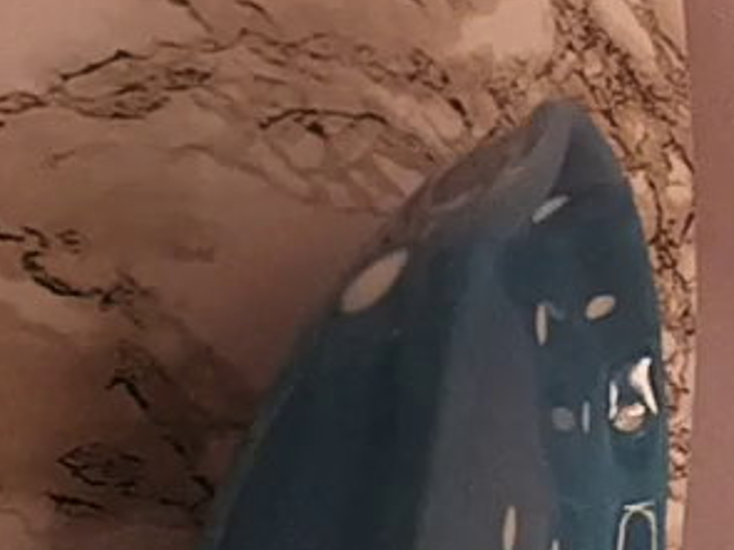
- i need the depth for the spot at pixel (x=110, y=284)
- 13 cm
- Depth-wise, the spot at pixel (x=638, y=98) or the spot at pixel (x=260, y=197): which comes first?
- the spot at pixel (x=260, y=197)
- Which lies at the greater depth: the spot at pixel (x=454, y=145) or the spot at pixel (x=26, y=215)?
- the spot at pixel (x=454, y=145)
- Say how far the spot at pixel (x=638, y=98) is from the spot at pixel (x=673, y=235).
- 4 cm
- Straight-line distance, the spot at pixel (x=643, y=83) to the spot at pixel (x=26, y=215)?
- 18 cm
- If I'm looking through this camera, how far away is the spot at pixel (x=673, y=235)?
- 25 cm
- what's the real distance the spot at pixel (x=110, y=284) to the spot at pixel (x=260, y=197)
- 3 cm
